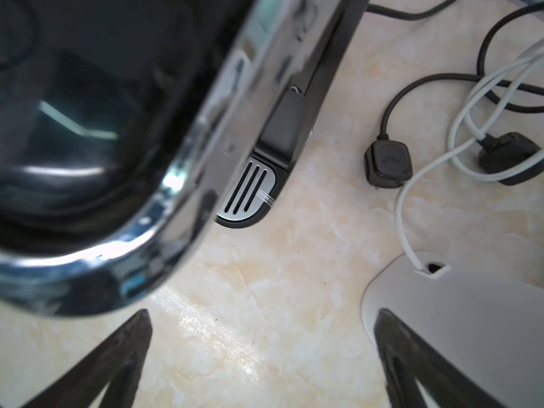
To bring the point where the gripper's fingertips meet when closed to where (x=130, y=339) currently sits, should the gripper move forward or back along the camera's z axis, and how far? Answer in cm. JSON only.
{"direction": "back", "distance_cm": 1.7}

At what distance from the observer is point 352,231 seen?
273 mm

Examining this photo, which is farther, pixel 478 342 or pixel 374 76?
pixel 374 76

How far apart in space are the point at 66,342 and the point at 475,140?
526mm

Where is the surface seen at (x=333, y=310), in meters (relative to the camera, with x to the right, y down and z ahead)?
(0.069, 0.114, 0.270)

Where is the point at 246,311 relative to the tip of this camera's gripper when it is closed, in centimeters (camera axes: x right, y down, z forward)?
(-2.7, 6.9, 17.2)

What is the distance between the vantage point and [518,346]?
0.140 m

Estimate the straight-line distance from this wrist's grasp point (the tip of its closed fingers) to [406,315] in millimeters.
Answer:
172

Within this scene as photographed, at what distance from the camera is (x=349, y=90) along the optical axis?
0.279 metres

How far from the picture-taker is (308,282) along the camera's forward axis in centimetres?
27.1

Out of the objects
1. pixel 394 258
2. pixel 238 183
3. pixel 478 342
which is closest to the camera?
pixel 478 342

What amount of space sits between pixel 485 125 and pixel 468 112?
22 mm

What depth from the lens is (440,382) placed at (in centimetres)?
6.7

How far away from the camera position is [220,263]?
0.271 m

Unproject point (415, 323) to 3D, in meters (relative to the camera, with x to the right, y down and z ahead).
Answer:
(0.118, 0.091, 0.197)

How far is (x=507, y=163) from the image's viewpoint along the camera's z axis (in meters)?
0.257

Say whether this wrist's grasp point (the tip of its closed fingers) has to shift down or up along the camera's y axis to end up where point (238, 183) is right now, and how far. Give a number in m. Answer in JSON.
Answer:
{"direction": "up", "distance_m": 0.069}

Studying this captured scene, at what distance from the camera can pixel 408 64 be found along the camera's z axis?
28.1 centimetres

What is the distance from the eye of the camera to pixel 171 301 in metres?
0.268

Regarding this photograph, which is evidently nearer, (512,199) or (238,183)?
(238,183)

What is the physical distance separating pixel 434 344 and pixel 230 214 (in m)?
0.199

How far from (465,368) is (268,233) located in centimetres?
18.6

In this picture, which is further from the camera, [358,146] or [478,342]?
[358,146]

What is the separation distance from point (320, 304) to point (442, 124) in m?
0.246

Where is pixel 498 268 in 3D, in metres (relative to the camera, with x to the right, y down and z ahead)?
(0.258, 0.069, 0.275)

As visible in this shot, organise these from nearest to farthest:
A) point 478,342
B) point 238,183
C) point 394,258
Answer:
1. point 478,342
2. point 238,183
3. point 394,258

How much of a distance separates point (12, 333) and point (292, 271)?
1.124ft
